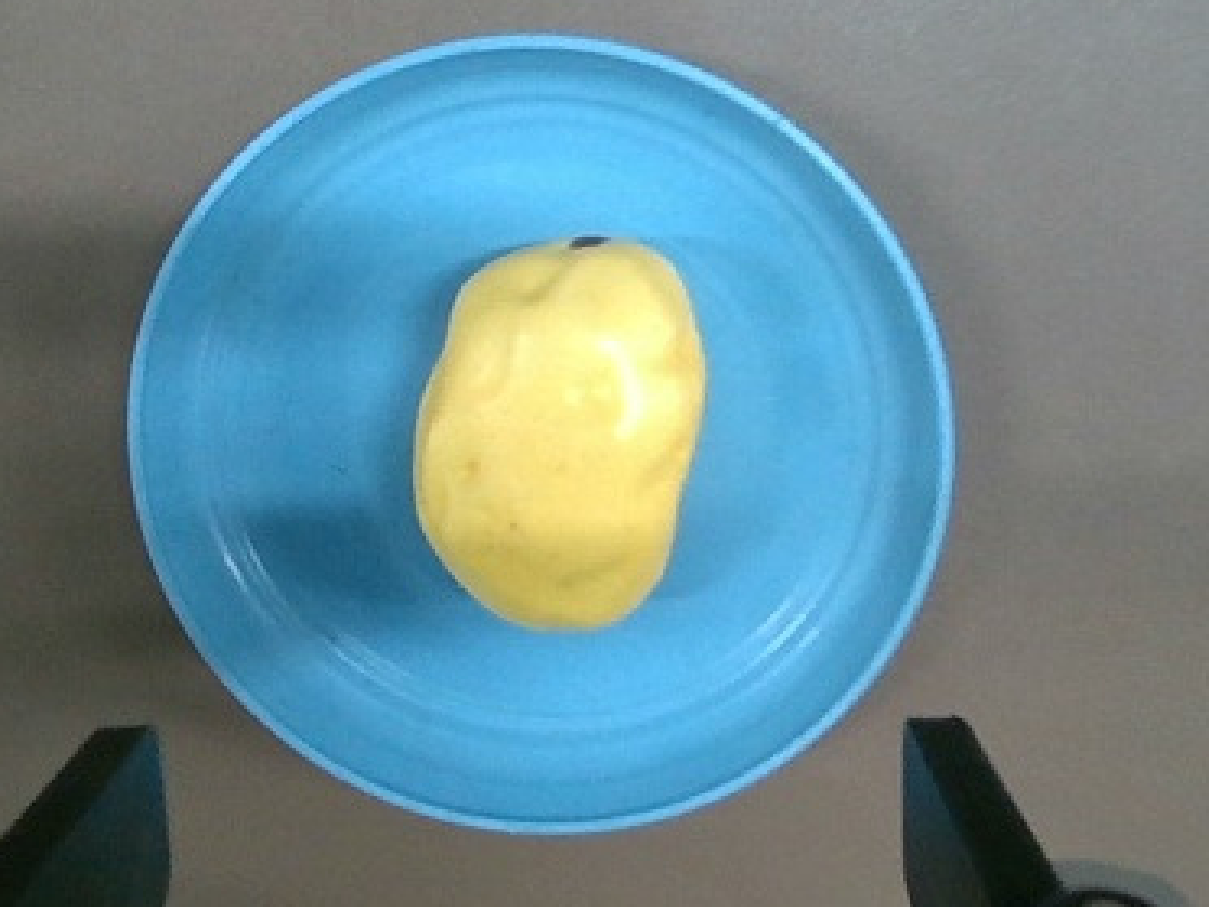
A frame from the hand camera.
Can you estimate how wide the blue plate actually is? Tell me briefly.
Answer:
Measured across, the blue plate comes to 197 mm.
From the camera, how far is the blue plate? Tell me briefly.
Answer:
The blue plate sits 308 mm from the camera.
